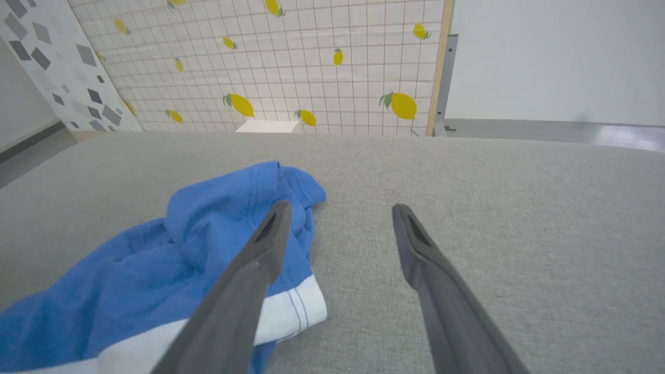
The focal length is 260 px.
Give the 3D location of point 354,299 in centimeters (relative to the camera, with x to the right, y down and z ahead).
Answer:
(1.5, 8.3, 18.5)

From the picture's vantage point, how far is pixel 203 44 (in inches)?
33.07

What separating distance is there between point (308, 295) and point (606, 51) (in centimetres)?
111.5

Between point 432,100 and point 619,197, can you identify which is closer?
point 619,197

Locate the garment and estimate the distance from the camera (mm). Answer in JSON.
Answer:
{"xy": [172, 259], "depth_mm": 175}

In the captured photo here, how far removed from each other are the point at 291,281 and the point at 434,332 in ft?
0.351

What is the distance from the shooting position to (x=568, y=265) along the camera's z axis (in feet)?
0.619

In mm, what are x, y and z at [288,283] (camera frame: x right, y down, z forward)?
(-28, 61, 158)

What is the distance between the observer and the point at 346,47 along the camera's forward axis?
749 mm

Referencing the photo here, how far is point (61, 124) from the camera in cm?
154.9

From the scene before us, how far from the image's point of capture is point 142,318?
143 mm

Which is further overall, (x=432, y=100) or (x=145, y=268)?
(x=432, y=100)

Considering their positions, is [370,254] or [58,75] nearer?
[370,254]

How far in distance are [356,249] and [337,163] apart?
135 millimetres

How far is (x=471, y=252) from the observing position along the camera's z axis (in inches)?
8.08

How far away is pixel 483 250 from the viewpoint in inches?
8.07

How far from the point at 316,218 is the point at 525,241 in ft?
0.588

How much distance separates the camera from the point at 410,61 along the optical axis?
732 millimetres
